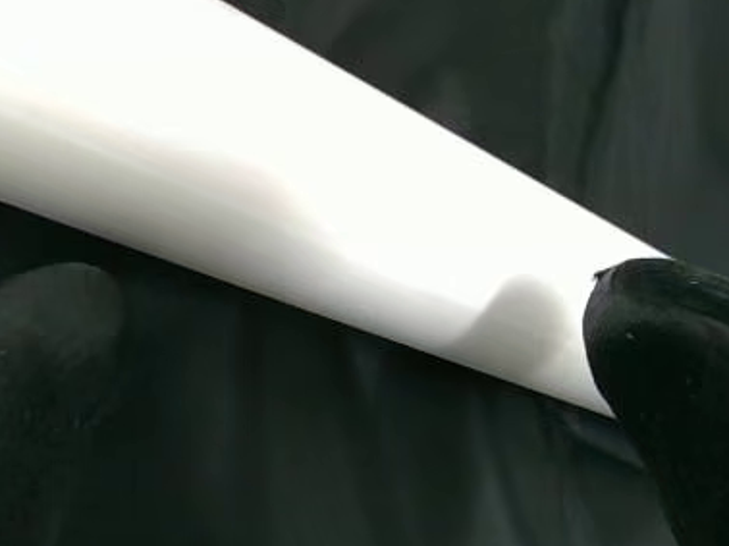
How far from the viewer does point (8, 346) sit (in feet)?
0.233

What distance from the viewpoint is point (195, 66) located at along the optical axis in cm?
9.4

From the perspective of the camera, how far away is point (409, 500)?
134 millimetres

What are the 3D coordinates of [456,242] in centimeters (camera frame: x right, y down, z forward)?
(1.3, -0.4, 11.4)

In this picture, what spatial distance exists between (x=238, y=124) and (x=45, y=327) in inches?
1.40

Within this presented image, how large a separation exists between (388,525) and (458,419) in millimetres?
23

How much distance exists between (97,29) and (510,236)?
0.210 ft

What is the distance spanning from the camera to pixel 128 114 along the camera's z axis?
9.1cm

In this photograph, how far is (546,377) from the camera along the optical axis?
0.129 meters

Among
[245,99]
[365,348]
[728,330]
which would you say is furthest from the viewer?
[365,348]

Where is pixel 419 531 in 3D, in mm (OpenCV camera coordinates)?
(9, 43, 133)

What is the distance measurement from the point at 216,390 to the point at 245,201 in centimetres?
3.6

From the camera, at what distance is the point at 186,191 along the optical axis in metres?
0.097

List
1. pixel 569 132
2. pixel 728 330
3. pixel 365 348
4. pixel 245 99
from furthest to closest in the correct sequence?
pixel 569 132, pixel 365 348, pixel 245 99, pixel 728 330

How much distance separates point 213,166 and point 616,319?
0.168 ft

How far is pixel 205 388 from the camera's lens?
0.121m

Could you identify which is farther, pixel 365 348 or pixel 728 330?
pixel 365 348

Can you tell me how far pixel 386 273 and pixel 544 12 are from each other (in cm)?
9.9

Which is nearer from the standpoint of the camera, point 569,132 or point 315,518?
point 315,518

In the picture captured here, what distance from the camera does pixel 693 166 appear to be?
0.659ft

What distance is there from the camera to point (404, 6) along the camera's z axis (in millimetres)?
158

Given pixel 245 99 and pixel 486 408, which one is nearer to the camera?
pixel 245 99

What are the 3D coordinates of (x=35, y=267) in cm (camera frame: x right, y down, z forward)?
(-4.7, -0.1, 10.8)
